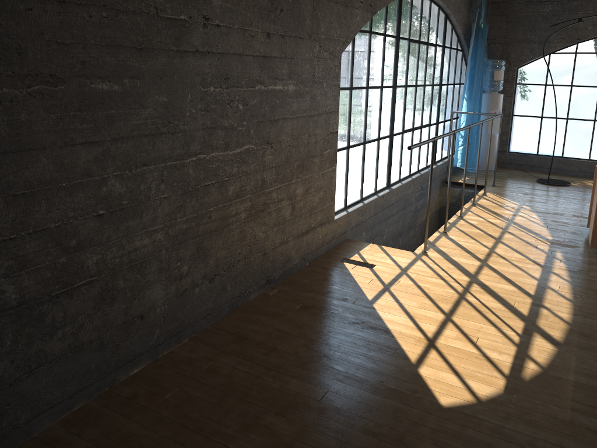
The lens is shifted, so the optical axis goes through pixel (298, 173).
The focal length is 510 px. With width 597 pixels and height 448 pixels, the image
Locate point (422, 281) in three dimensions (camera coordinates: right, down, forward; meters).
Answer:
(0.77, 0.67, 3.20)

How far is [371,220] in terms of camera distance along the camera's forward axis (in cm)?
436

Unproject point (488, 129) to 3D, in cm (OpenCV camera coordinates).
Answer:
(254, -59, 690)

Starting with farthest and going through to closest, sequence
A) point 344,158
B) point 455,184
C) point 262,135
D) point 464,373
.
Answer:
point 344,158, point 455,184, point 262,135, point 464,373

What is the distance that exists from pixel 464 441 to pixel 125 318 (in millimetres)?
1363

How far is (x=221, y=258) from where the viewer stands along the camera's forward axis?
8.51 feet

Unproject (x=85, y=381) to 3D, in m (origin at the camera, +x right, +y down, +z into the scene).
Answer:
(-0.81, 0.79, 1.95)

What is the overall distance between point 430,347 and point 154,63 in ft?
5.84

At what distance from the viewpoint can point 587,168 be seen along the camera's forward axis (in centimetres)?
668

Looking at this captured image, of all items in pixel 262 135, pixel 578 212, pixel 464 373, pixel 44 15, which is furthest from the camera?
pixel 578 212

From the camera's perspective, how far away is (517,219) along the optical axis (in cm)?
466

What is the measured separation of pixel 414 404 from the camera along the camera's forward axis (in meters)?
2.01

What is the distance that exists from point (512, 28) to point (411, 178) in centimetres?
308

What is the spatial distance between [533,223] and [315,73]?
103 inches

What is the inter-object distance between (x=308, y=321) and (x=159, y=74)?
1.43 metres

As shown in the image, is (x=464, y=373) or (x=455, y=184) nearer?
(x=464, y=373)

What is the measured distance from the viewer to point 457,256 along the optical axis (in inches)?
144

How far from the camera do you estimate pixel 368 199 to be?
171 inches

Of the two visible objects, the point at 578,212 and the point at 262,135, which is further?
the point at 578,212

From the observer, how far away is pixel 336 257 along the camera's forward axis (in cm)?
357

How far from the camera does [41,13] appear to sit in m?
1.62

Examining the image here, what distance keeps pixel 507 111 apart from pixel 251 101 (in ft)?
17.8
